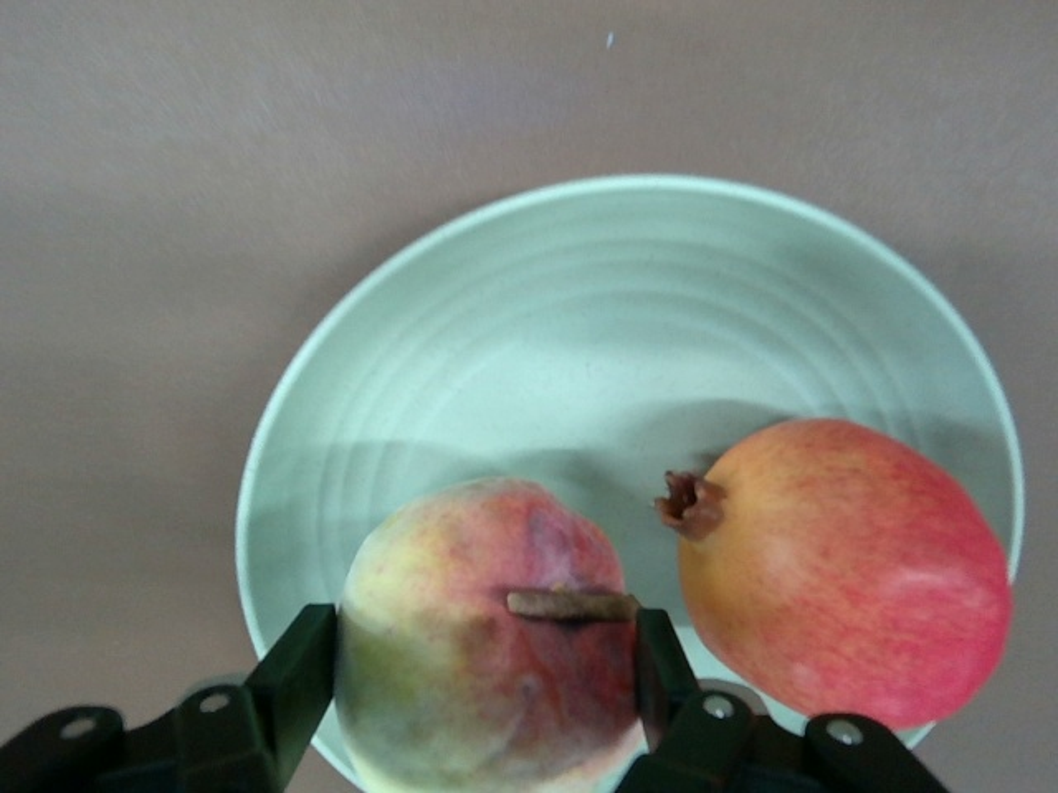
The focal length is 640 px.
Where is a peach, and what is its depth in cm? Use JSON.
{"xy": [488, 635], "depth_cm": 12.7}
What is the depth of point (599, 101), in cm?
17.3
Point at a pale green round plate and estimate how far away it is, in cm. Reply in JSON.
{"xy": [546, 331], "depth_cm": 18.6}
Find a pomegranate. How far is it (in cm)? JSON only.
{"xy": [843, 570], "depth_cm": 13.6}
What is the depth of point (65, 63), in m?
0.167
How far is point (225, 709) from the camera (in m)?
0.109
